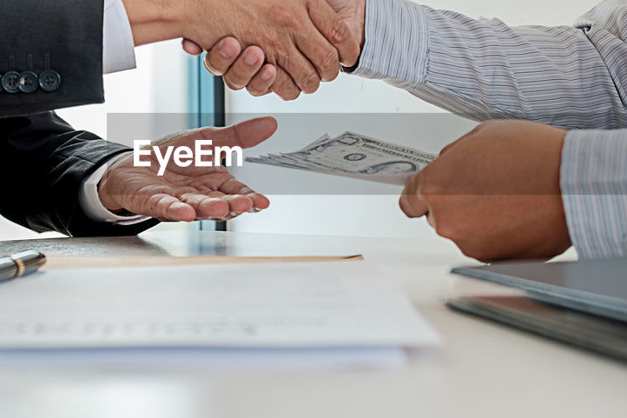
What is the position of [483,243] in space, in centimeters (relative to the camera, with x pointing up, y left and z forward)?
(-3, -15, 70)

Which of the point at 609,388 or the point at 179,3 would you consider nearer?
the point at 609,388

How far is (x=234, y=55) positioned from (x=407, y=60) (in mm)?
277

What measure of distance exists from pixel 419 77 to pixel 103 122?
1.68 meters

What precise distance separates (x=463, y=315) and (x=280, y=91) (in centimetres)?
76

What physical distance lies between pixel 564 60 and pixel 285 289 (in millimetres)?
895

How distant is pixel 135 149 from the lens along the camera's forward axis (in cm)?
117

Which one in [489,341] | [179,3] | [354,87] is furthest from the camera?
[354,87]

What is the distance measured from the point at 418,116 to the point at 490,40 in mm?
1030

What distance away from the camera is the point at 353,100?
2.48m

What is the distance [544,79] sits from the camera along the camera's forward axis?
4.01 feet

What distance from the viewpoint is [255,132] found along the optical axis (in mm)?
1088

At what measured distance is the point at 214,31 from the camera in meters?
1.04

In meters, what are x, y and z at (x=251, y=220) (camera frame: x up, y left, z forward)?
(-0.04, 0.23, 2.84)

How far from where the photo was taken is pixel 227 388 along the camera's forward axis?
0.36 metres

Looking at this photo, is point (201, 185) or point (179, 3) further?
point (201, 185)

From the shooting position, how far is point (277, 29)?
113cm

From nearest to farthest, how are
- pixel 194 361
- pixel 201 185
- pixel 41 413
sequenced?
pixel 41 413, pixel 194 361, pixel 201 185

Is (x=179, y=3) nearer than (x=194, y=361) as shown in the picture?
No

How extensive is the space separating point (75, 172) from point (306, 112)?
60.1 inches

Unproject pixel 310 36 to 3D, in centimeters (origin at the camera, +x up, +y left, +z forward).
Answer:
(26, 0, 115)

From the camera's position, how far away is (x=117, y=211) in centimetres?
112

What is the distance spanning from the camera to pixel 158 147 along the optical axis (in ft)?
3.85
